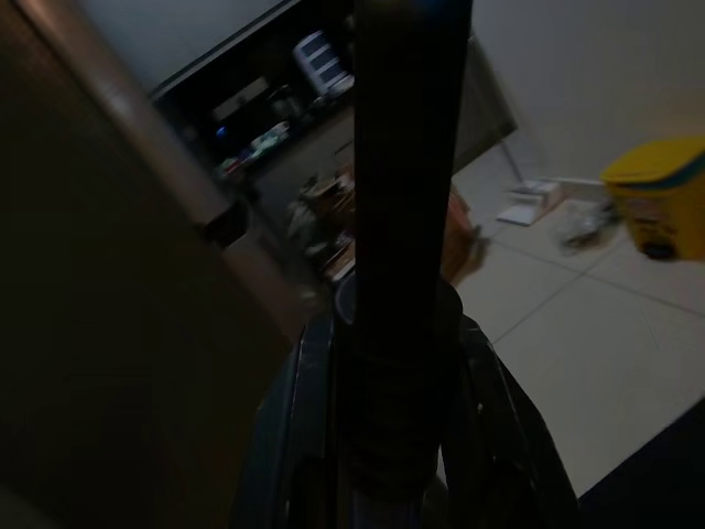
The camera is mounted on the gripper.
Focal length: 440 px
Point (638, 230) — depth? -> 1103mm.
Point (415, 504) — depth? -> 102mm.
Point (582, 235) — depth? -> 1273mm.
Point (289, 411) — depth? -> 67mm.
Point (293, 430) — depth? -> 64mm.
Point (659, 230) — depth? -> 1044mm.
